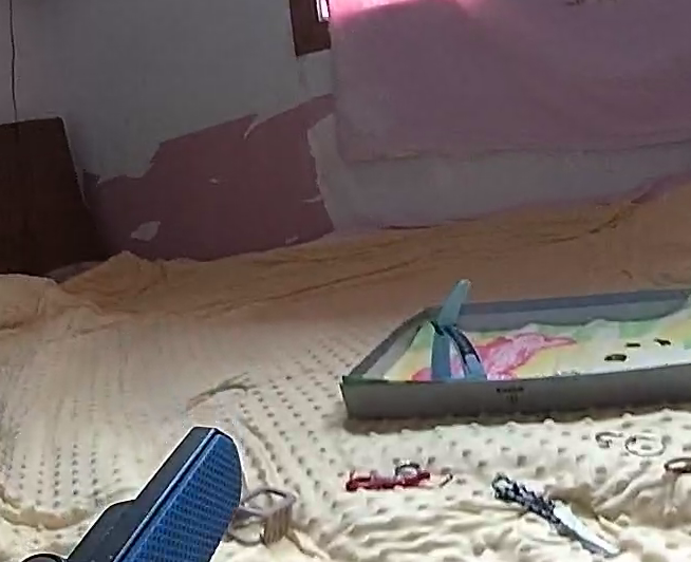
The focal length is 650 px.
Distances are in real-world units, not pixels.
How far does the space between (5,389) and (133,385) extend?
0.227 m

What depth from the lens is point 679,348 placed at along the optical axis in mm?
574

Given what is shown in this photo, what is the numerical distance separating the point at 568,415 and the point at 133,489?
1.181 ft

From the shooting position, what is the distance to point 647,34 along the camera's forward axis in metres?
1.210

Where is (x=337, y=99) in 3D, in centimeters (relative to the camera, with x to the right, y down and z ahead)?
(-3.0, -44.2, 156.4)

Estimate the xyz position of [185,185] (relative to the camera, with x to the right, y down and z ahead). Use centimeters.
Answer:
(-47.5, -26.8, 184.9)

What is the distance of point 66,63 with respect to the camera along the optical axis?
75.73 inches

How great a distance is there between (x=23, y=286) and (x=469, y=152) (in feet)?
3.444

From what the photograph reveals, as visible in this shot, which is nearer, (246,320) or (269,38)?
(246,320)

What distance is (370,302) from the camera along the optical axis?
1.143 meters

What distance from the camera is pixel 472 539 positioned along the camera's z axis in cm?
37.2

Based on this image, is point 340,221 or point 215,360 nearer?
point 215,360

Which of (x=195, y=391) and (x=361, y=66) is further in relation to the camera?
(x=361, y=66)

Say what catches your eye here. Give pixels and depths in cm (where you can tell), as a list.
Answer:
- red string bracelet [395,476]
- shallow grey box [536,397]: 51.8 cm
- silver bracelet [263,516]
- silver chain [557,513]

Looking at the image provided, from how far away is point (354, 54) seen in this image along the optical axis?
151.5 centimetres

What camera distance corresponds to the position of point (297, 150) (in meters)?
1.664

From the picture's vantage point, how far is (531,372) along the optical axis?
2.013 feet

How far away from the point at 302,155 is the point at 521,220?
23.65 inches
